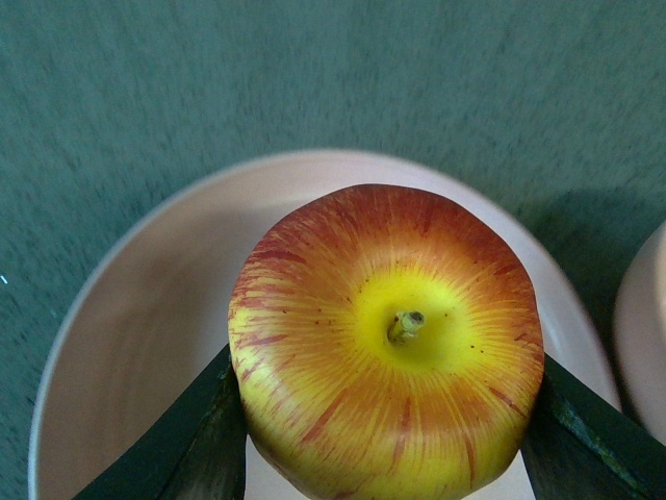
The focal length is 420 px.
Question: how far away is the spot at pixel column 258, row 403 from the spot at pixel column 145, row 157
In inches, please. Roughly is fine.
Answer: 7 inches

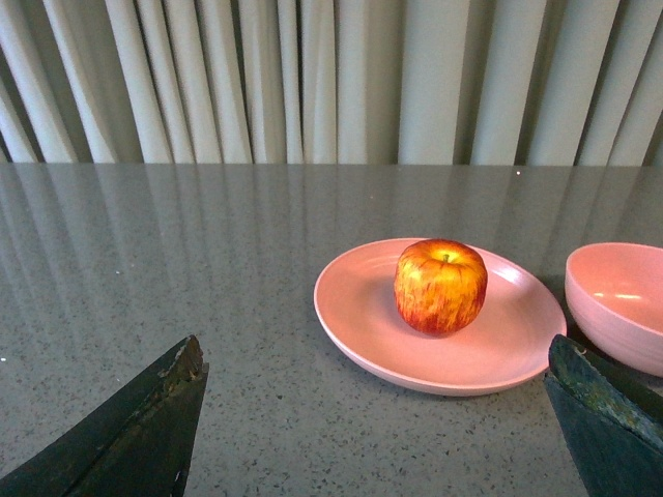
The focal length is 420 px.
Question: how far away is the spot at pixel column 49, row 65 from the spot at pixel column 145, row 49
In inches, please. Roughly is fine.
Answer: 6 inches

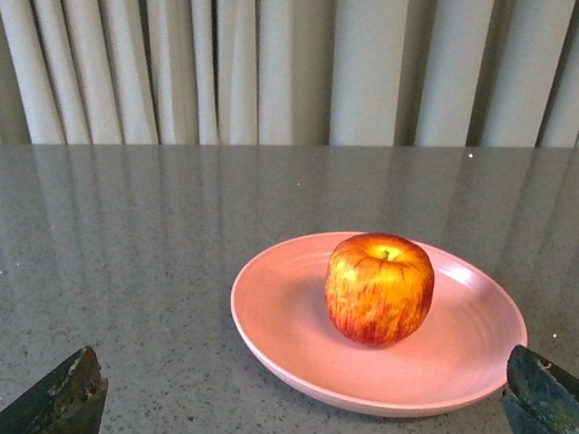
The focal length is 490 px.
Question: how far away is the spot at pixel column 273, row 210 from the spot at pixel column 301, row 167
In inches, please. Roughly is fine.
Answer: 6 inches

